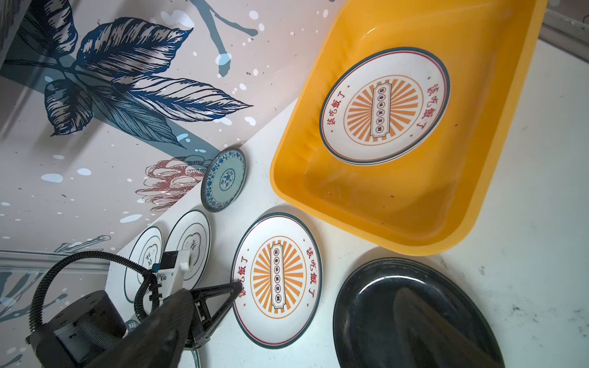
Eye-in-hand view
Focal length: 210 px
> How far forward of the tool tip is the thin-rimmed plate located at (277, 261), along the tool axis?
19.0 cm
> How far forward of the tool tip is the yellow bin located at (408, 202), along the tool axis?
15.8 cm
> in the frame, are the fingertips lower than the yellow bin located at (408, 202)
Yes
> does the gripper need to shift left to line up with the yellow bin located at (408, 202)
No
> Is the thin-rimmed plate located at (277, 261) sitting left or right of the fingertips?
Left
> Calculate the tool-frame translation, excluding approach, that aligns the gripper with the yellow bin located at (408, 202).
14.7 cm to the right / 5.2 cm down
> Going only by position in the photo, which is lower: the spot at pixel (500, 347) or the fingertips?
The spot at pixel (500, 347)
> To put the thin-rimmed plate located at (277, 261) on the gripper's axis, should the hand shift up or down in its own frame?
Down
